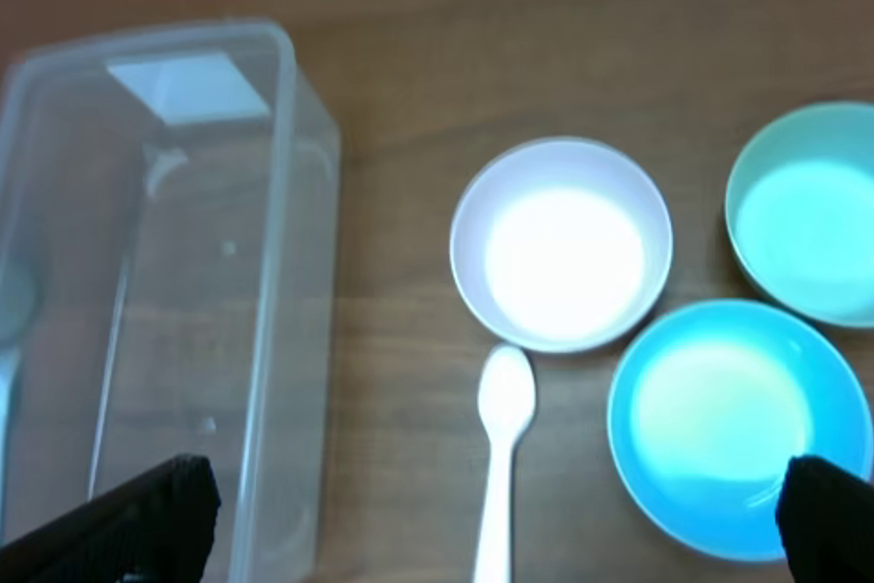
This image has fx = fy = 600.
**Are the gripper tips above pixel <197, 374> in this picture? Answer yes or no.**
no

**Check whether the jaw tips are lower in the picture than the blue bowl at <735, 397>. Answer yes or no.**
yes

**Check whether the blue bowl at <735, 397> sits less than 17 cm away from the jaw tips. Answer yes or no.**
no

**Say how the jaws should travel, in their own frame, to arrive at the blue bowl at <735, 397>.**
13.4 cm to the right; 12.5 cm down; 19.5 cm forward

